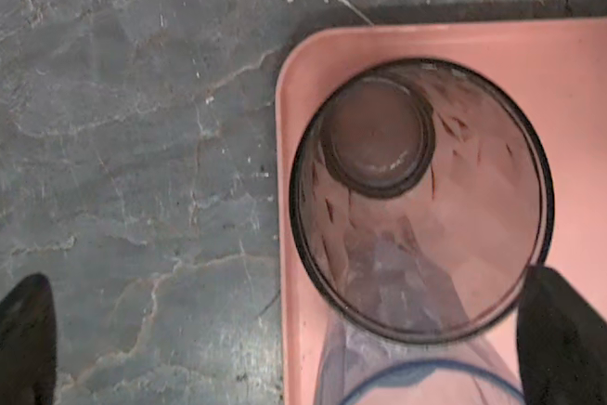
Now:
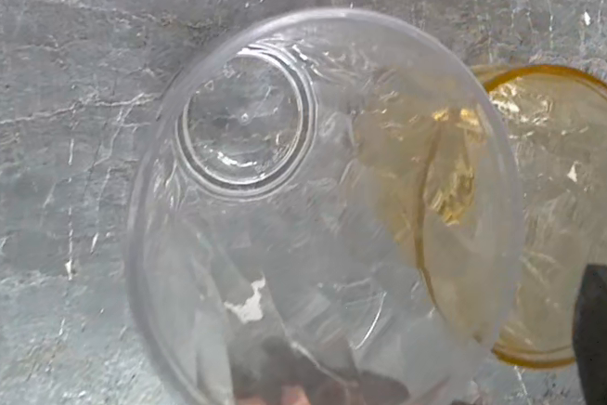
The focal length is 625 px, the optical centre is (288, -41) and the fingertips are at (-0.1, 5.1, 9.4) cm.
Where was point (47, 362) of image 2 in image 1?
[159, 44]
